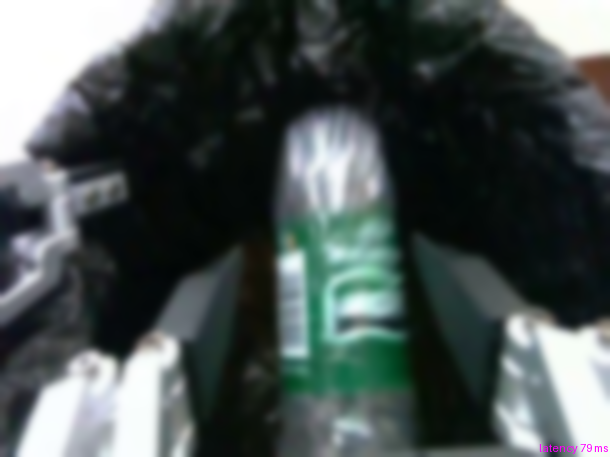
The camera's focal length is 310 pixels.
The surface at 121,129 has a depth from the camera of 0.163 m.
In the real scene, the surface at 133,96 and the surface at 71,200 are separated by 0.049 m, point to point.
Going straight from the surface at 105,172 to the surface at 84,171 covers 0.010 m.
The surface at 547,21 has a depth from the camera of 0.713 m.
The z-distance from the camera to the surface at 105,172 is 0.164 m.
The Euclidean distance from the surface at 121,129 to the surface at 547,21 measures 0.908 m.
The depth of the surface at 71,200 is 0.151 m.
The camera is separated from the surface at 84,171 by 0.155 m.
